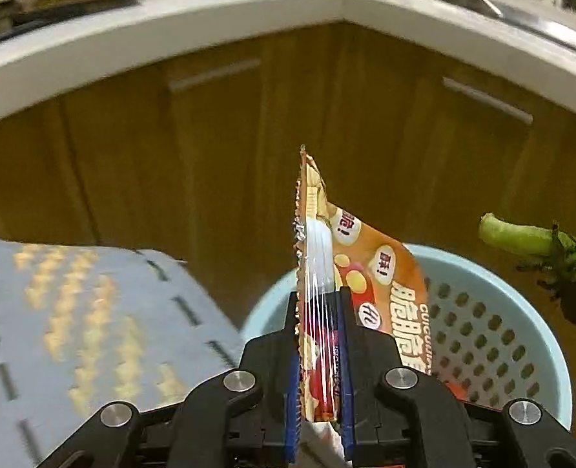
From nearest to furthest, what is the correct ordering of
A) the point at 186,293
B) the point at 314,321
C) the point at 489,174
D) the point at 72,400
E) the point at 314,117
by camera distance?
the point at 314,321
the point at 72,400
the point at 186,293
the point at 489,174
the point at 314,117

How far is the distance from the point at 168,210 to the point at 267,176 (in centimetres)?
20.0

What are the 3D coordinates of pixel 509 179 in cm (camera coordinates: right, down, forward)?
(32.7, -7.7, 51.9)

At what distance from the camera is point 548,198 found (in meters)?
0.48

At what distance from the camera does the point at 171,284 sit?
25.6cm

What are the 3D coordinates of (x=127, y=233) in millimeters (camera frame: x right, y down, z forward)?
(-216, 2, 504)

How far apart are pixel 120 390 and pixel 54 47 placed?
29.6 centimetres

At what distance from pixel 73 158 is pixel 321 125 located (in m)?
0.46

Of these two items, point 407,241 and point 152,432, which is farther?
point 407,241

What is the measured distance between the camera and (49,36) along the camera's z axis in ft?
1.00

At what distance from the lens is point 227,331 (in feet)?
0.78

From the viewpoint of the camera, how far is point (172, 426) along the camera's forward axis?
67 mm

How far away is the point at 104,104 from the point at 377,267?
0.36 m

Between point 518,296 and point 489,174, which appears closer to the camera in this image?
point 518,296

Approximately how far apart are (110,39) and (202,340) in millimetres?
296

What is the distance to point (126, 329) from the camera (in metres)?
0.22

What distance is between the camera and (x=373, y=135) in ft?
2.18

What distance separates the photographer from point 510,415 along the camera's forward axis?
0.06 m

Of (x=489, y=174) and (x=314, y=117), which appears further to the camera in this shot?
(x=314, y=117)

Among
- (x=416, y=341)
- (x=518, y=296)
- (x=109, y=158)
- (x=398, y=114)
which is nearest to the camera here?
(x=416, y=341)

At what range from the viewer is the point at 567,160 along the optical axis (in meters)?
0.44

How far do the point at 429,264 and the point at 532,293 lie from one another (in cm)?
35.6

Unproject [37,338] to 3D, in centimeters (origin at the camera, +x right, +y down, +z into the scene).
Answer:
(-15.0, 6.4, 19.7)
